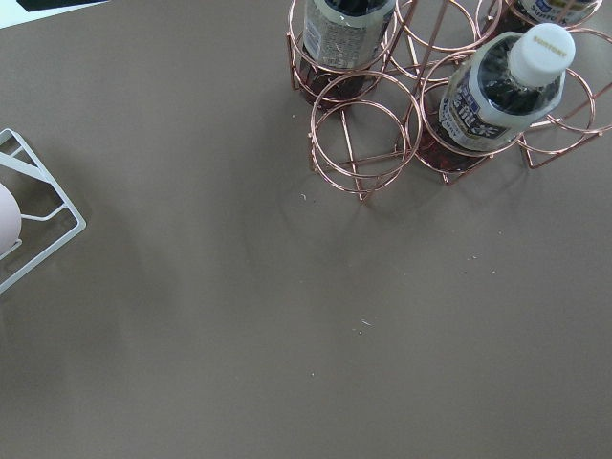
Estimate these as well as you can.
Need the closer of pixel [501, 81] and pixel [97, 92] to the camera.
pixel [501, 81]
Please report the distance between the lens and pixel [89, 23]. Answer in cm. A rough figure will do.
48
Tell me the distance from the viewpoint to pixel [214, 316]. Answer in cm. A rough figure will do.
45
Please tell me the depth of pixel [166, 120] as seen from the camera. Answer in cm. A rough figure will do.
47
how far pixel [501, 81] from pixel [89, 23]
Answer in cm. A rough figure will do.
44
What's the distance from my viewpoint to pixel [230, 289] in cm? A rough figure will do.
45
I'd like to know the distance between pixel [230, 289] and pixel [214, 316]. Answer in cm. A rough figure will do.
3
